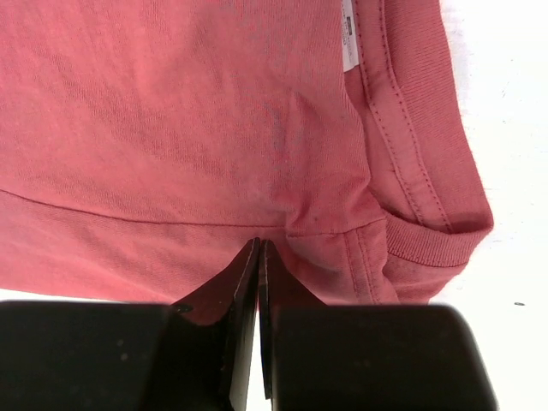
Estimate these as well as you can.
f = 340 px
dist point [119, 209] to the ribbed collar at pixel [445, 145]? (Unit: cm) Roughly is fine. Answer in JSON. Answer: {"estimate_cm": 14}
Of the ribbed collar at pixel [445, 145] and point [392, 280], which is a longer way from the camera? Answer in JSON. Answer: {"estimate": "point [392, 280]"}
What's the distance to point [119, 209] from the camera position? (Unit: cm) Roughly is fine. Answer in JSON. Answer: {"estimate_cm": 16}
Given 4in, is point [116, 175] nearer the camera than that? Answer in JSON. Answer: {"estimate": false}
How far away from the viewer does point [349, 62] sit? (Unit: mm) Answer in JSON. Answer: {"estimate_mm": 111}
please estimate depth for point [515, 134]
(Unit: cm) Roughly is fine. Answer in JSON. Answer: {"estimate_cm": 12}
